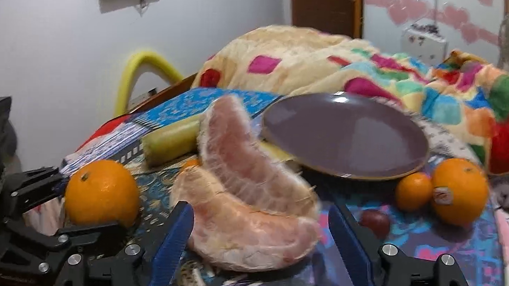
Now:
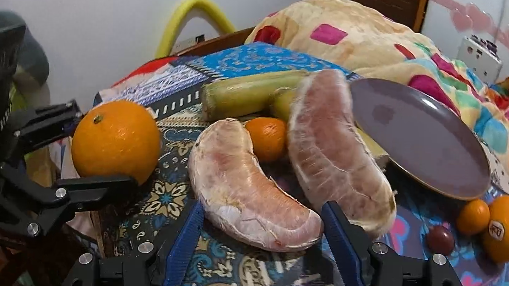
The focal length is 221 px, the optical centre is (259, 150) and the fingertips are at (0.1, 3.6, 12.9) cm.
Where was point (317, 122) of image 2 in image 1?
[224, 149]
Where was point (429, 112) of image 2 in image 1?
[344, 108]
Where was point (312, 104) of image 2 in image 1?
[216, 133]
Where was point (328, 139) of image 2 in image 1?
[237, 161]
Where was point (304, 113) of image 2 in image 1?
[211, 143]
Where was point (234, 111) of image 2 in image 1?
[170, 155]
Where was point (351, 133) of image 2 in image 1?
[256, 150]
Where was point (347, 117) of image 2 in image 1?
[249, 137]
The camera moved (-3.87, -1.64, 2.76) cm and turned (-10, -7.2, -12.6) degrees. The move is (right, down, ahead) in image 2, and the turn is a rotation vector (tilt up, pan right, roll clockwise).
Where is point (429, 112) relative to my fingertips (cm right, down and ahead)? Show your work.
In image 1: (344, 108)
Lens distortion: too large to triangulate
Depth by eye ~ 22.3 cm
Right of the camera ~ 22.4 cm
Down from the camera ~ -5.0 cm
Offset = (right, down, depth) - fingertips = (22.4, -5.0, 22.3) - (0.1, 3.6, 12.9) = (22.3, -8.6, 9.4) cm
If I closed now, would that point be between the fingertips? no
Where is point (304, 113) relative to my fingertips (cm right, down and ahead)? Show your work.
In image 1: (211, 143)
Lens distortion: small
With the camera's turn undone = (211, 143) rotated by (10, 7.2, 12.6) degrees = (245, 97)
Shift in x = 245 - 304 = -59 px
Pixels from centre = 245 - 259 = -14 px
Depth = (focal length * move right - pixels from centre * move ahead) / shift = (221 * (-3.87) - (-14) * 2.76) / (-59) = (-855.27 - (-38.64)) / (-59) = -816.63 / (-59) = 13.8 cm
Right of the camera = (x - centre x) * depth / focal length = (304 - 259) * 13.8 / 221 = 2.8 cm
Down from the camera = (y - centre y) * depth / focal length = (113 - 150) * 13.8 / 221 = -2.3 cm
Offset = (right, down, depth) - fingertips = (2.8, -2.3, 13.8) - (0.1, 3.6, 12.9) = (2.7, -5.9, 0.9) cm
If I closed now, would that point be between the fingertips? no
